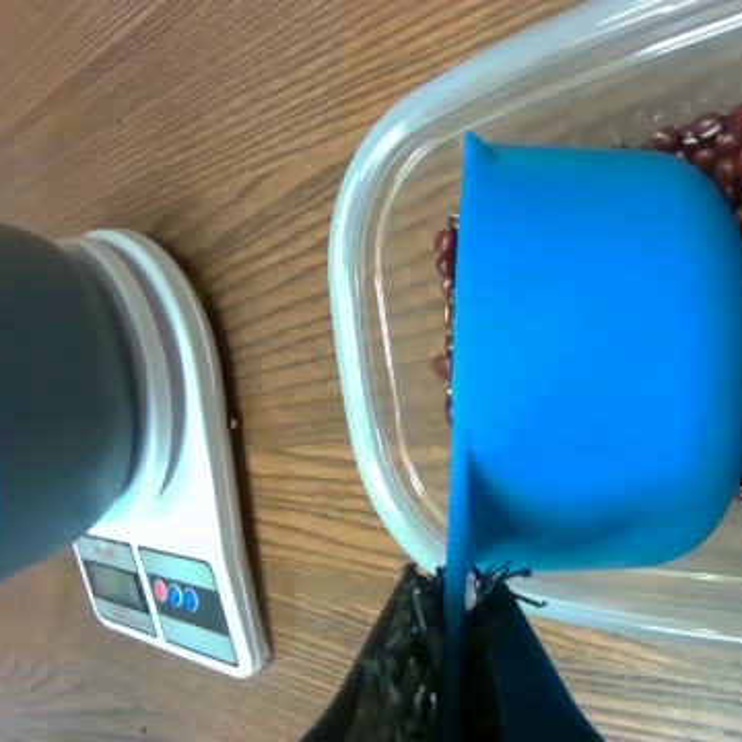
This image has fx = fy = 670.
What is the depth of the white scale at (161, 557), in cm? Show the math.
True size: about 21.7 cm
Edge pixels: (108, 231), (181, 656)
Size in pixels = sqrt((181 - 108)^2 + (656 - 231)^2) = 431 px
Depth = focal length * true size / size in pixels = 670 * 21.7 / 431 = 33.7 cm
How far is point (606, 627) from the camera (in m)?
0.134
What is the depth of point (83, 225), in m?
0.382
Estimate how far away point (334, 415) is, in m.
0.275
